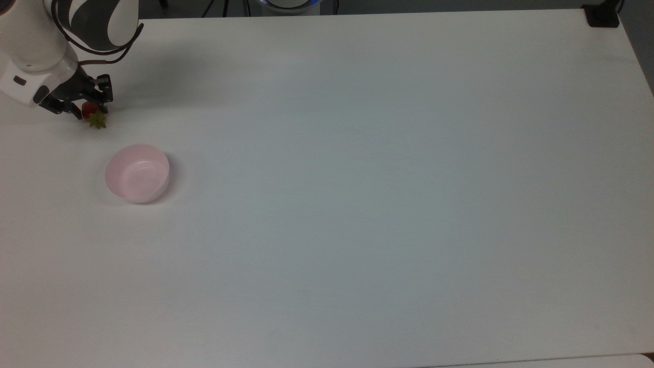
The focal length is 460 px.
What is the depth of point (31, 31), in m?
0.653
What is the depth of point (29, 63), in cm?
70.6
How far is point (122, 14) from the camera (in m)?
0.679
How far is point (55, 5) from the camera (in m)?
0.671
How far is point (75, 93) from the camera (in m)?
0.818
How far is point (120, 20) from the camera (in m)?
0.679
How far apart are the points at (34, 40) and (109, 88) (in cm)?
21.0
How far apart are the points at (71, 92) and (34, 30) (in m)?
0.168
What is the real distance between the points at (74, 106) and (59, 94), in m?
0.120
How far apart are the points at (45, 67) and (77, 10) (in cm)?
12.0
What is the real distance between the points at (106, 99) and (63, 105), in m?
0.082
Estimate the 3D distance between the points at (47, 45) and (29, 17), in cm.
5.6
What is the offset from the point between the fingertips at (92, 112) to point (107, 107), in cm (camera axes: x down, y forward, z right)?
-0.8, -1.0, 3.6
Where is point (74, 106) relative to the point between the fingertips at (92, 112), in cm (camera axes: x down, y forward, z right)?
-0.7, -3.3, -1.9
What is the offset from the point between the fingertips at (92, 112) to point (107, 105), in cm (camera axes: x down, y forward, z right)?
-1.3, -1.2, 3.7
